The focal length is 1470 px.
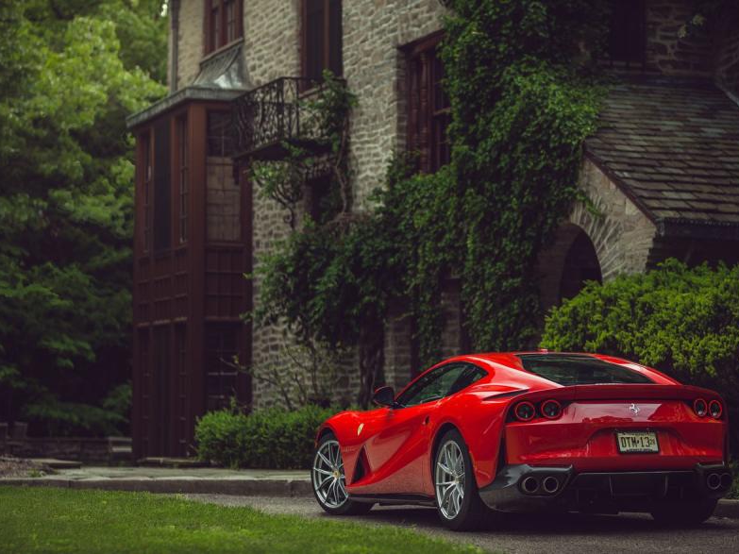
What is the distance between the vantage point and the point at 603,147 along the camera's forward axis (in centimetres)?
1714

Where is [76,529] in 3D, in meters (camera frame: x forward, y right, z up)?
(9.96, -1.98, -1.71)

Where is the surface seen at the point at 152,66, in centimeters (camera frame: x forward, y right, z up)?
(4078, -602, 583)

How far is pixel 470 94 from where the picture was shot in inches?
750

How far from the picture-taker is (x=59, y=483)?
1584cm

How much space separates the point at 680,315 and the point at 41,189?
23.2 metres

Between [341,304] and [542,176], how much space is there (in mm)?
5609

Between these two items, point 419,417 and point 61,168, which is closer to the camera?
point 419,417

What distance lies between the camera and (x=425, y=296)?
21.0 metres

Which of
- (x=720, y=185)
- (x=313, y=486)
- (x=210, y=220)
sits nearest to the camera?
(x=313, y=486)

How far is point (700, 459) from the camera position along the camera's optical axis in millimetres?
10165

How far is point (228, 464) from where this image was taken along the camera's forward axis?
2150cm

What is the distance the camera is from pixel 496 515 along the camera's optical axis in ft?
34.8

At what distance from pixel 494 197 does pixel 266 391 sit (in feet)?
27.3

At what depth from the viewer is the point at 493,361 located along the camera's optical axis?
1094cm

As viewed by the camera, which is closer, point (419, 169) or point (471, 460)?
point (471, 460)

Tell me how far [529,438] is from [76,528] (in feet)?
10.3

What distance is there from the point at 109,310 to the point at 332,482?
22464 mm

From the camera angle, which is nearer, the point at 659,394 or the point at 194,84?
the point at 659,394

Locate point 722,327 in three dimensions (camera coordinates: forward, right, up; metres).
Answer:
(13.62, 3.25, -0.47)

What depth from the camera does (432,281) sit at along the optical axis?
20831mm

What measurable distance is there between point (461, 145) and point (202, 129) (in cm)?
878

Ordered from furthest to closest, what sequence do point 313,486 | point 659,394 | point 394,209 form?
point 394,209, point 313,486, point 659,394
